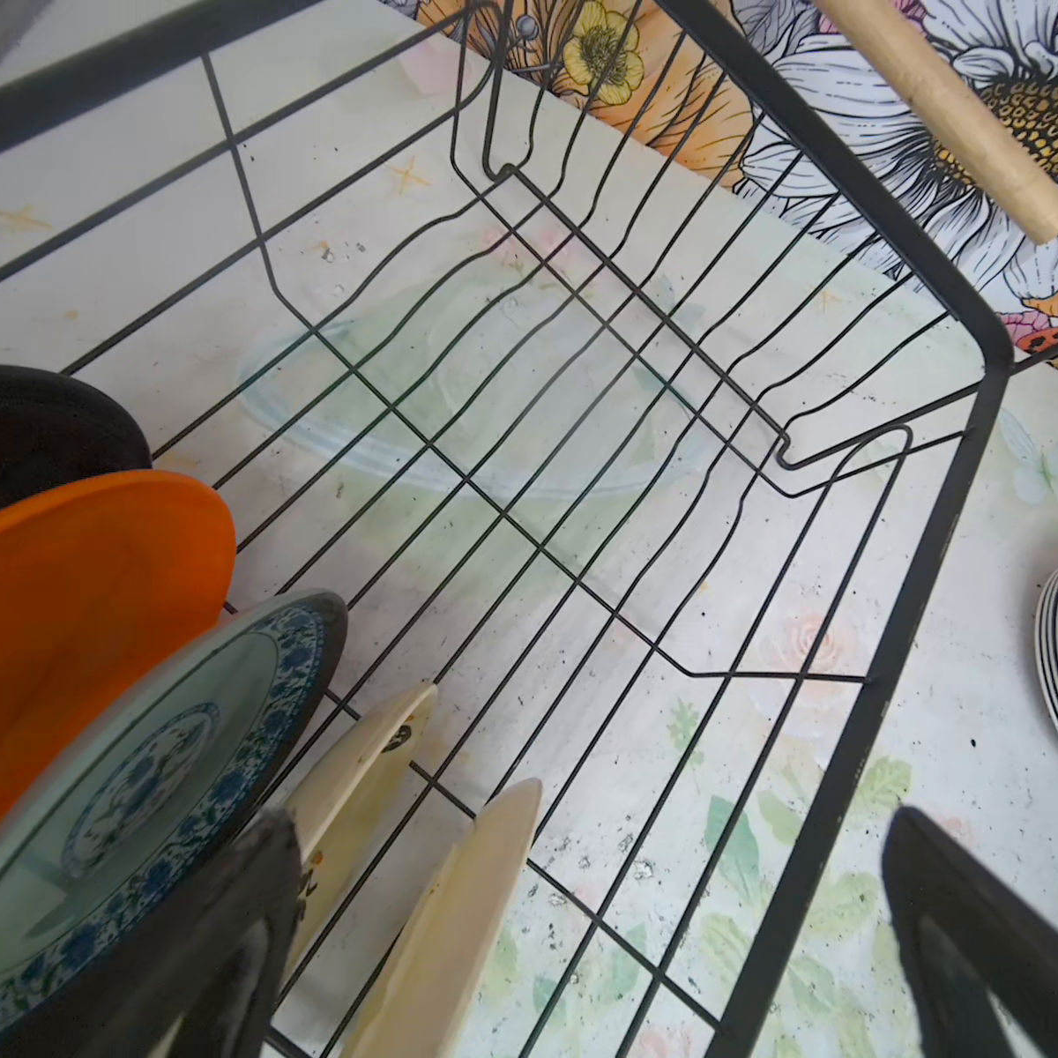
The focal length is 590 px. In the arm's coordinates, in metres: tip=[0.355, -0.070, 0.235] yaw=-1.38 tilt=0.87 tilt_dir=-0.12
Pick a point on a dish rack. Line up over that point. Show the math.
Dish rack: pixel (648, 428)
Going straight down, the gripper lands at: (432, 780)
Offset right in the picture ≈ 0.116 m
Offset up in the picture ≈ 0.191 m
Picture right, in the arm's axes = (cos(yaw), sin(yaw)) = (cos(-1.38), sin(-1.38)) = (0.190, -0.982)
Picture up, in the arm's axes = (-sin(yaw), cos(yaw)) = (0.982, 0.190)
Move = offset right × picture right + offset up × picture up = 0.116 × (0.190, -0.982) + 0.191 × (0.982, 0.190) = (0.210, -0.078) m
Goal = tip + move = (0.355, -0.070) + (0.210, -0.078) = (0.565, -0.148) m
Length of the move = √(0.210² + (-0.078)²) = 0.224 m
Lined up to begin with (within 0.02 m)? 0.224 ≥ 0.02, so no
